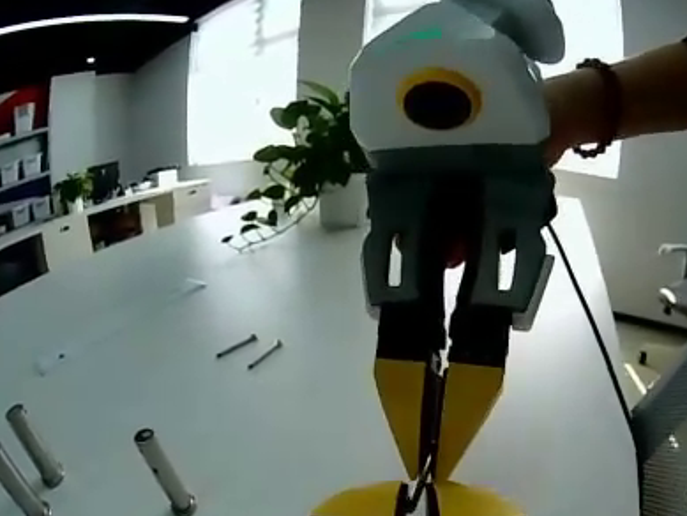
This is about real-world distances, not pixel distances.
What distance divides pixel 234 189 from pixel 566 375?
3775 millimetres

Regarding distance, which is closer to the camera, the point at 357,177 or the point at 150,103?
the point at 357,177

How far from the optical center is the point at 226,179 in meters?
3.74

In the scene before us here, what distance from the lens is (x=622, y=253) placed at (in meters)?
1.82

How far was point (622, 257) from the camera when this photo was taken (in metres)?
1.82

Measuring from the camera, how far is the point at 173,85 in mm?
4039

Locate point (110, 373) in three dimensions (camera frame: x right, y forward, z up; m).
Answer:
(-0.253, 0.326, -0.108)

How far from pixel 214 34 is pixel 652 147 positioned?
424.6 centimetres

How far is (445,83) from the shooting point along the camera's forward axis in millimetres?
106

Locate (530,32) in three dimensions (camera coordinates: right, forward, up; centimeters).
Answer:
(6.1, 10.4, 8.4)

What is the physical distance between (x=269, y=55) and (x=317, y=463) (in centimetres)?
364.2

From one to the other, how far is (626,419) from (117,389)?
45.7 centimetres

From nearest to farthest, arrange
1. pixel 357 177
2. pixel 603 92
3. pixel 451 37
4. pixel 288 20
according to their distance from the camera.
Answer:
pixel 451 37
pixel 603 92
pixel 357 177
pixel 288 20

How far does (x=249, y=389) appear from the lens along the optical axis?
299mm

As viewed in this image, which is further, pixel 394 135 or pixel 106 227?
pixel 106 227

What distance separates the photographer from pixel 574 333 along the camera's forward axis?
353 millimetres

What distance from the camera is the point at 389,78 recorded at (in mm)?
112

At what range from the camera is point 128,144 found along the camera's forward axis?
4.84 metres

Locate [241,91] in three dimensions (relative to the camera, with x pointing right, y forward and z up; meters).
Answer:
(-1.081, 3.430, 1.701)

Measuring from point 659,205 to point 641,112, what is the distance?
218.6 centimetres

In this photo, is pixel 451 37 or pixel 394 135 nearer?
pixel 451 37

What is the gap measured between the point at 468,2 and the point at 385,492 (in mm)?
169

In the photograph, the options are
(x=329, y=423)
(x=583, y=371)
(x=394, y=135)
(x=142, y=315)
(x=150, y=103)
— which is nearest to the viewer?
(x=394, y=135)
